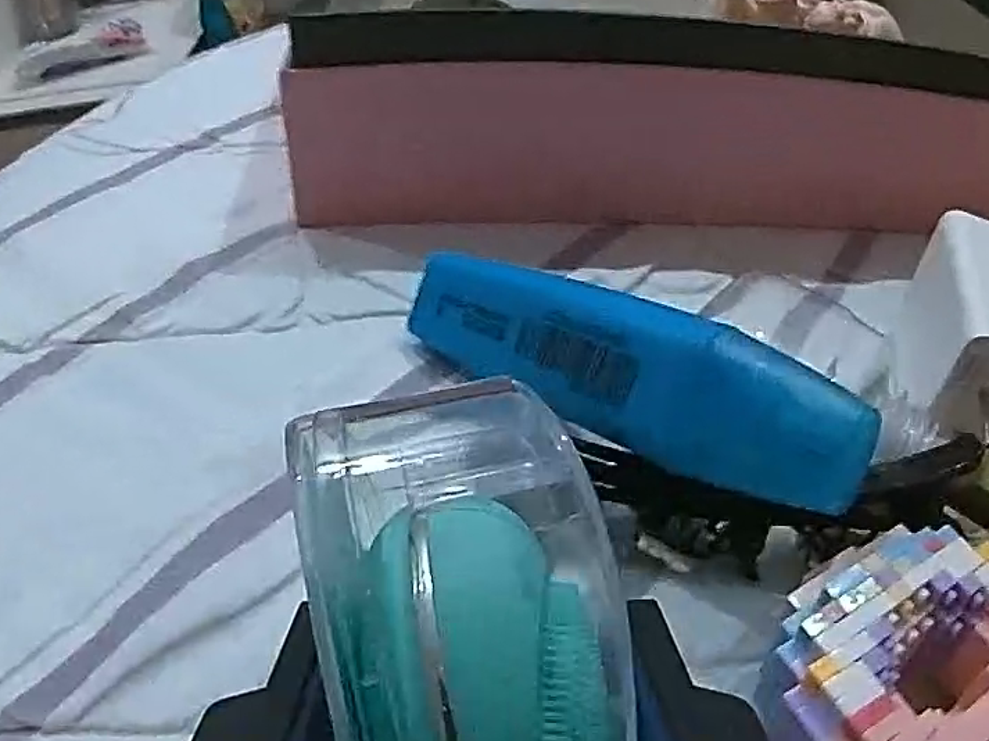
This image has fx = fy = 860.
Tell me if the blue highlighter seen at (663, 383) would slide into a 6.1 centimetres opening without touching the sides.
Yes.

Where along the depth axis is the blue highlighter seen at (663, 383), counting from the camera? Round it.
Around 14 centimetres.

